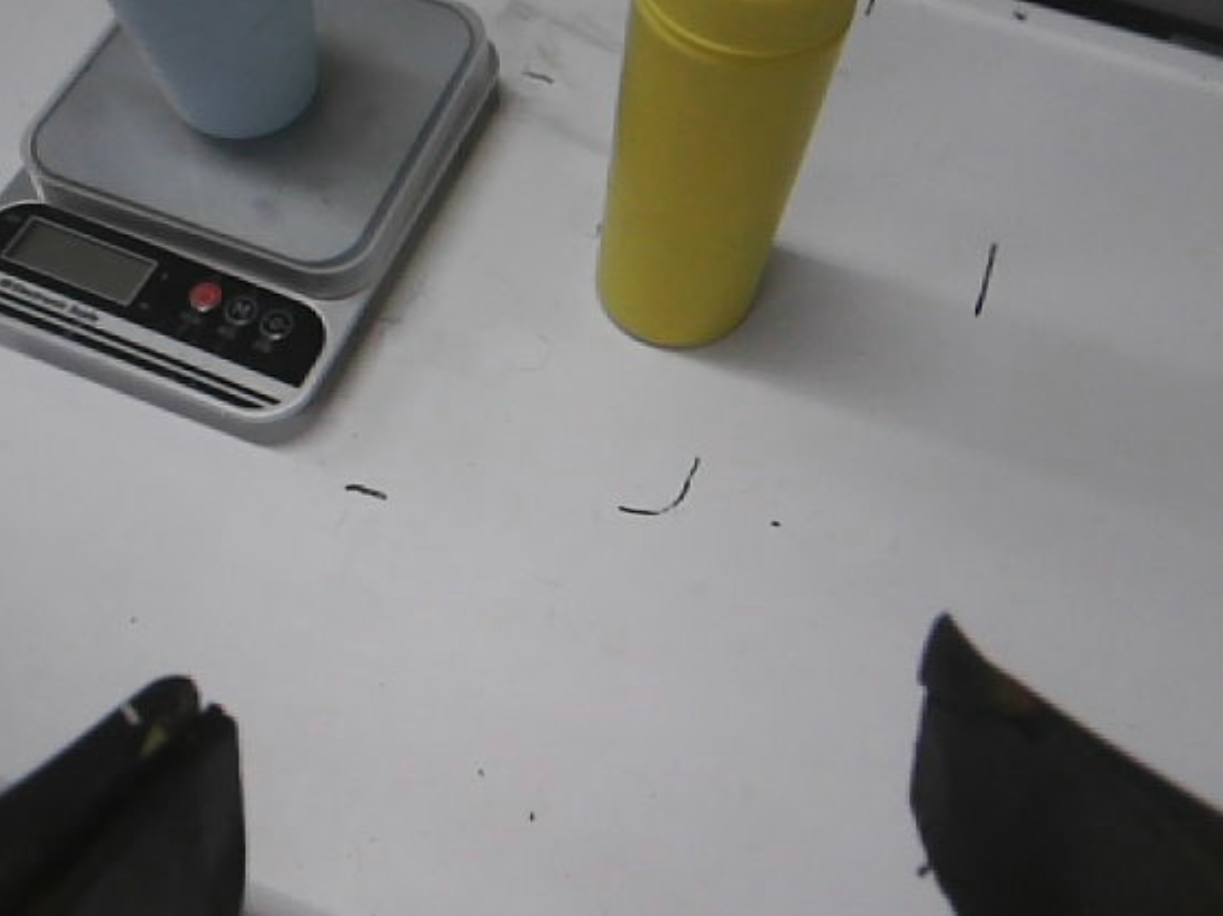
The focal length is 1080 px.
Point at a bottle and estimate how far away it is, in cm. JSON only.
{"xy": [737, 31], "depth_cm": 28.2}
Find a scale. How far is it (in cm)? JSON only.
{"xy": [200, 272], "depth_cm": 40.0}
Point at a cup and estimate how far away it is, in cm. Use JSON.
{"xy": [220, 25], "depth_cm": 34.8}
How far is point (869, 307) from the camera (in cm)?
43.0
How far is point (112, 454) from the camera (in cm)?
38.9
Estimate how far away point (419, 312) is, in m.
0.421
